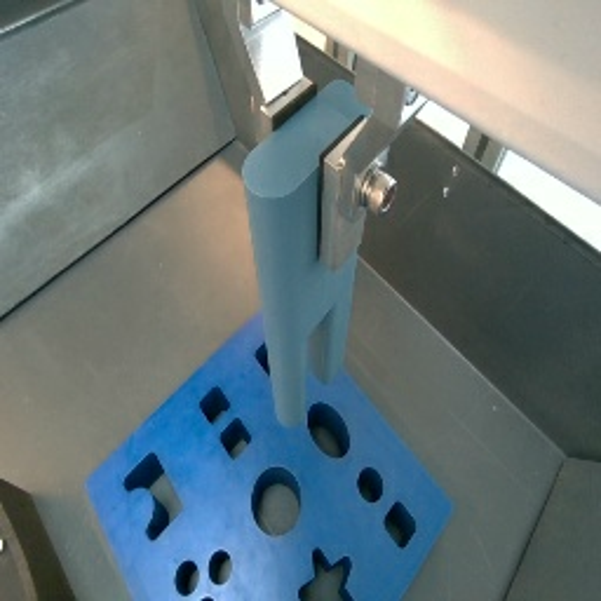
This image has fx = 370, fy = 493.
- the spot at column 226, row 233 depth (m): 0.502
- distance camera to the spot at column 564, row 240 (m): 0.318
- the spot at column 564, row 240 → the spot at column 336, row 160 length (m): 0.304
